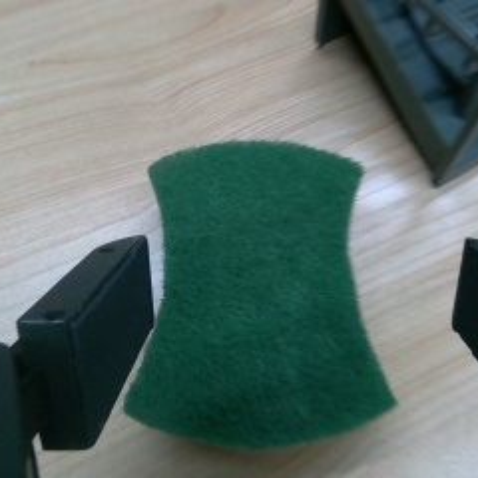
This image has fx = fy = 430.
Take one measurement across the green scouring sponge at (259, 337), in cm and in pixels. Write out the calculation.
Physical size ≈ 9.9 cm
Edge pixels: (259, 142), (259, 447)
Size in pixels = 447 - 142 = 305 px
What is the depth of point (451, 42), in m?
0.17
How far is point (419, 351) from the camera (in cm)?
15.3
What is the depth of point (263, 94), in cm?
19.8
